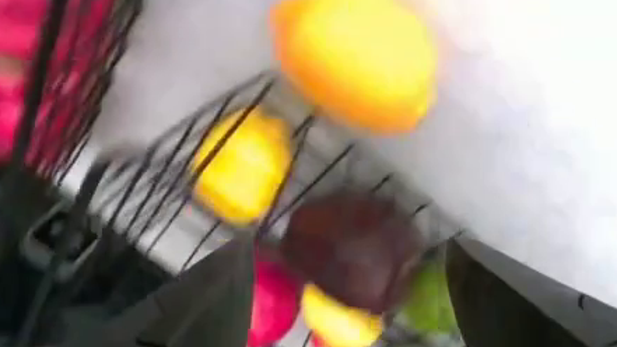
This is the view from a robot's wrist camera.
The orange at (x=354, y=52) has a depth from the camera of 183mm.
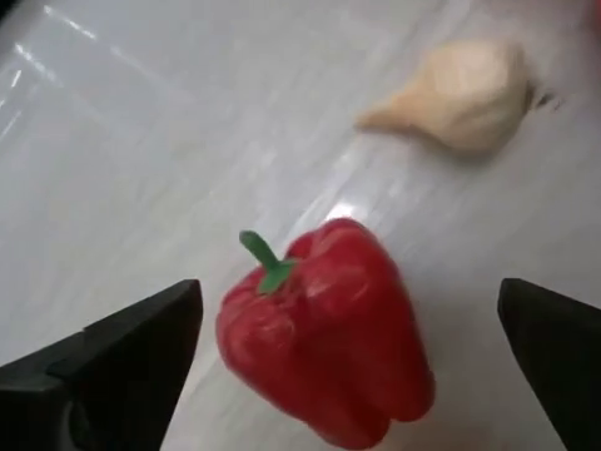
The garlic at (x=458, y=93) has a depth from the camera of 153mm.
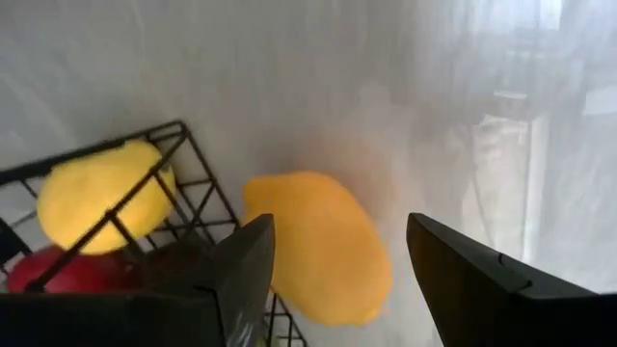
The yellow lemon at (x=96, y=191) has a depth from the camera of 139mm.
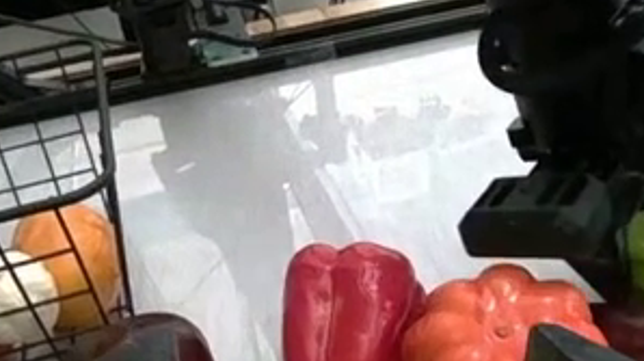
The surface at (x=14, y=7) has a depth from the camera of 1022mm.
